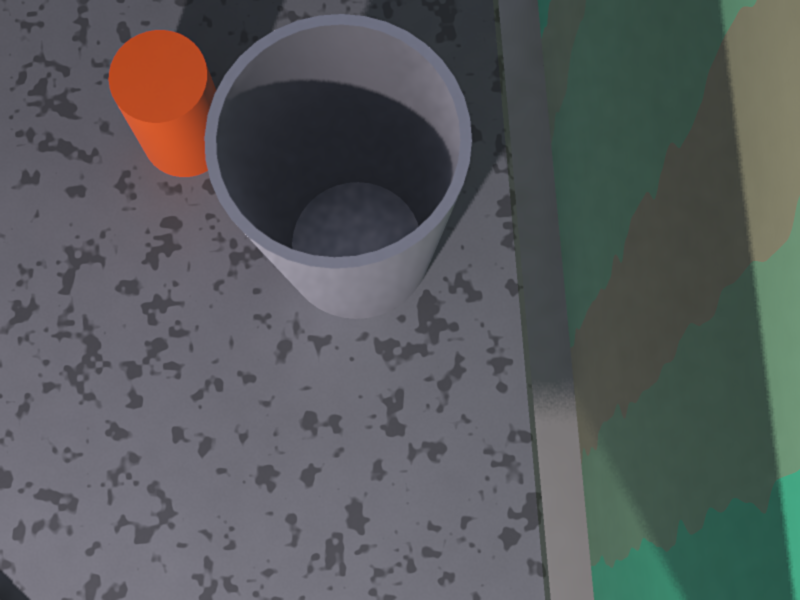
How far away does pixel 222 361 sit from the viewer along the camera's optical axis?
0.488m

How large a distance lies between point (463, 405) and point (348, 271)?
4.37 inches

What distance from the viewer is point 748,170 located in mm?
652

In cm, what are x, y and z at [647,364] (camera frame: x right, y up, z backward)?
(16.1, -4.2, -96.3)

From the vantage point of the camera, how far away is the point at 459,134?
38.8 centimetres

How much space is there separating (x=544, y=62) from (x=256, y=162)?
1067 mm

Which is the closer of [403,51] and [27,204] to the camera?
[403,51]

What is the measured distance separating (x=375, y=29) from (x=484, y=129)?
0.116 meters

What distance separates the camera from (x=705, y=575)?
81.5 cm

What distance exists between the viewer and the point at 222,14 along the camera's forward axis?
51.5cm

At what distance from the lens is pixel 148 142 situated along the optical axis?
47.2cm

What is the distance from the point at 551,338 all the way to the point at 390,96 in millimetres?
1000

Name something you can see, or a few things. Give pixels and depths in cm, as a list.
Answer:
- cylinder [165, 98]: 45.1 cm

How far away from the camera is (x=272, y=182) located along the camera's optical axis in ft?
1.490

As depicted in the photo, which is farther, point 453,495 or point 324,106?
point 453,495

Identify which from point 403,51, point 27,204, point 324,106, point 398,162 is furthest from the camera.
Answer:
point 27,204

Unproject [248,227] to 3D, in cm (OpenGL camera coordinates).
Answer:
(-3.9, 1.9, -38.3)

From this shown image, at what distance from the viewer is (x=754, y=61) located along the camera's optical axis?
2.061 feet
